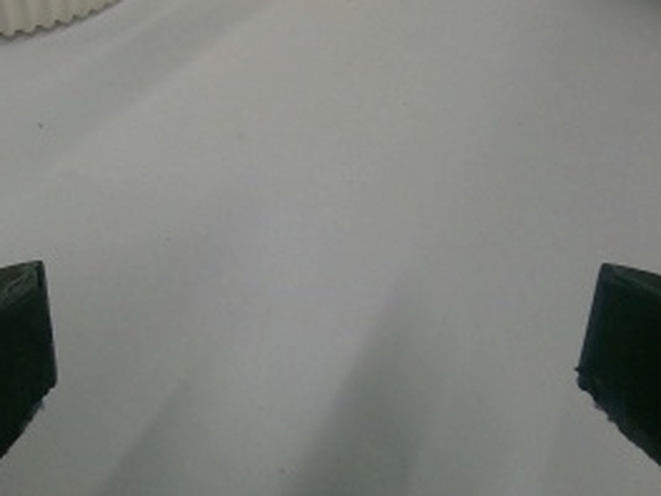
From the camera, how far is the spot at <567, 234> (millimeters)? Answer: Approximately 203 millimeters.
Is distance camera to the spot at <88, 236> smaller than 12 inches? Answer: Yes
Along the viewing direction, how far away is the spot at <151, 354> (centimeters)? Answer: Roughly 13.6 centimeters.
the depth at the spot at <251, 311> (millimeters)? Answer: The spot at <251, 311> sits about 151 millimeters away.
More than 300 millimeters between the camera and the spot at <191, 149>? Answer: No
